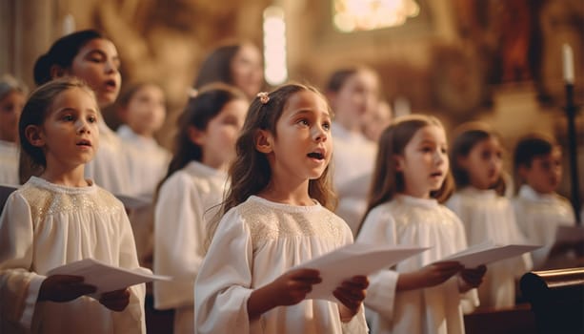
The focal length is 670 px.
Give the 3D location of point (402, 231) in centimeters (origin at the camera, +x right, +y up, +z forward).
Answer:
(56, -32, 340)

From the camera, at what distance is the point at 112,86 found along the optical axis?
3.34m

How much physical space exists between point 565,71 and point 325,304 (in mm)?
3235

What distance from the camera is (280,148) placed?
8.68 feet

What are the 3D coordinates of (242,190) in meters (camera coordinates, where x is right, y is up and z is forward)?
(-0.20, -0.09, 2.71)

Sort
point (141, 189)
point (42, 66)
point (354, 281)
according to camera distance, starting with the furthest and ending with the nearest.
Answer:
point (141, 189), point (42, 66), point (354, 281)

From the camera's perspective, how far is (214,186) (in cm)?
377

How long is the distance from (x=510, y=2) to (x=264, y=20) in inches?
155

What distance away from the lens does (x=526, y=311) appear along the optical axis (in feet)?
12.8

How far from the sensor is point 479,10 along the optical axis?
10.2m

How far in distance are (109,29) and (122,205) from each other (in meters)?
7.34

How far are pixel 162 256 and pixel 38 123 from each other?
1135 millimetres

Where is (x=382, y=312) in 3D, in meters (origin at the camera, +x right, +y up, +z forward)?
(0.43, -0.69, 3.19)

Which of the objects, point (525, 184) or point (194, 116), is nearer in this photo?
point (194, 116)

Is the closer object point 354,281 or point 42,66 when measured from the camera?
point 354,281

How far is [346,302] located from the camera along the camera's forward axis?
2330 millimetres

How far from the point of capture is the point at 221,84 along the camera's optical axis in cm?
419

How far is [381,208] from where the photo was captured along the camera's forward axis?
348cm

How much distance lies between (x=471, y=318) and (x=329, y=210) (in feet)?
4.40

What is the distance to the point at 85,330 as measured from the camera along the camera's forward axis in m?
2.57

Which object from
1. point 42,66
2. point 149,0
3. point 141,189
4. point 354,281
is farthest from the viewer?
point 149,0

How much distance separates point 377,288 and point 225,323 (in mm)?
1039

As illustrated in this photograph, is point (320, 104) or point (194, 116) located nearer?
point (320, 104)
